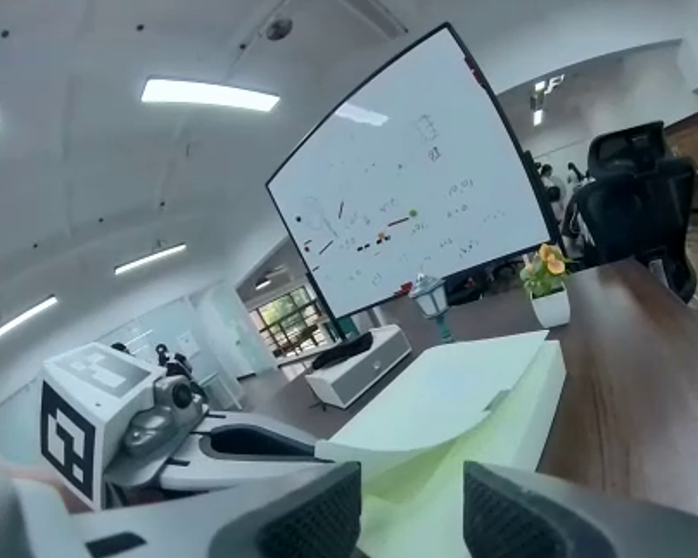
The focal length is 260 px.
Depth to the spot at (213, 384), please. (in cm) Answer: 433 cm.
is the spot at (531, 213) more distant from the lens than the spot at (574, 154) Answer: Nope.
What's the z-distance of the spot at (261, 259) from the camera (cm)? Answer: 487 cm.
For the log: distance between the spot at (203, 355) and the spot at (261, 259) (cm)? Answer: 209 cm.
